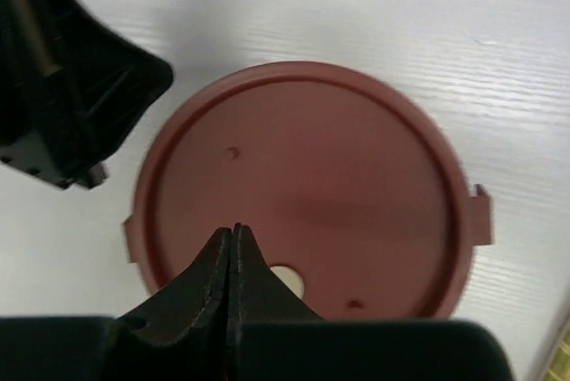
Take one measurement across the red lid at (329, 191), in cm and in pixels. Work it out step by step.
Physical size ≈ 14.8 cm
Edges: (145, 163), (490, 216)
Apparent size = √((490 − 145)² + (216 − 163)²) = 349 px
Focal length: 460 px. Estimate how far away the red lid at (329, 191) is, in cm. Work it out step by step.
Depth = focal length × physical size ÷ apparent size = 460 × 14.8 ÷ 349 = 19.5 cm
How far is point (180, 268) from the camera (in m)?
0.217
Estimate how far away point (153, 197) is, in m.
0.210
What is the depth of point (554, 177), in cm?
25.9
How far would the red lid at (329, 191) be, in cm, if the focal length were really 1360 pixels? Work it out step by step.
Depth = focal length × physical size ÷ apparent size = 1360 × 14.8 ÷ 349 = 57.7 cm
